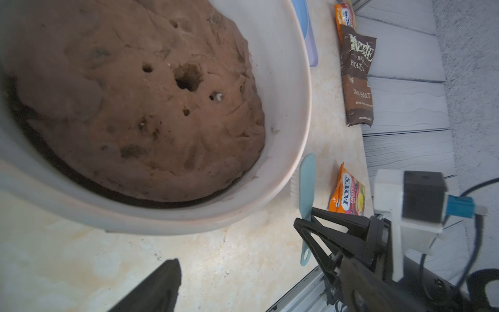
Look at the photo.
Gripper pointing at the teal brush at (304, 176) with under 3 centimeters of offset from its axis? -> no
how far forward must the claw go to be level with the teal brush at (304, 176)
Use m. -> about 0.104 meters
